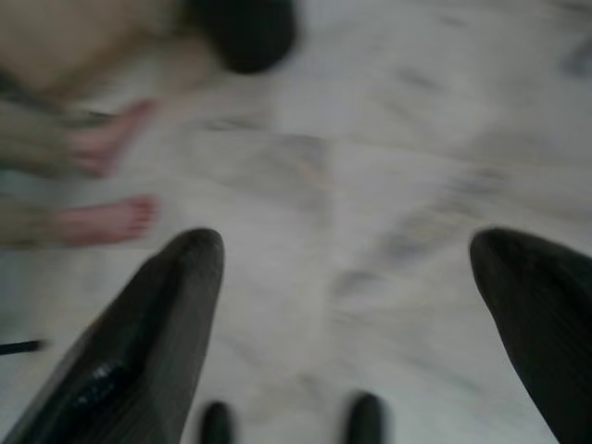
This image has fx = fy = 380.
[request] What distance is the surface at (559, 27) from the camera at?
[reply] 86.5 cm
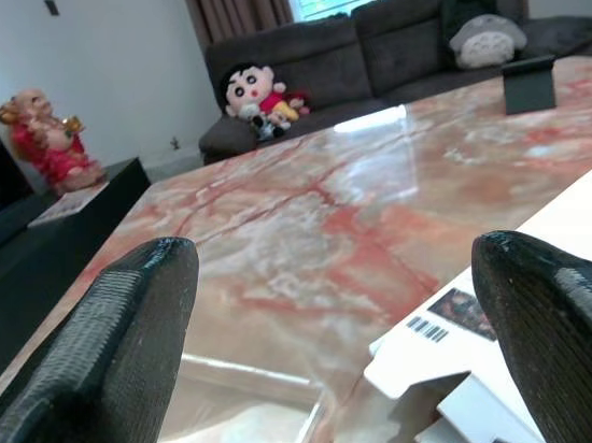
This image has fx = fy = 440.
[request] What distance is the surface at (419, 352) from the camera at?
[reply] 26.0 cm
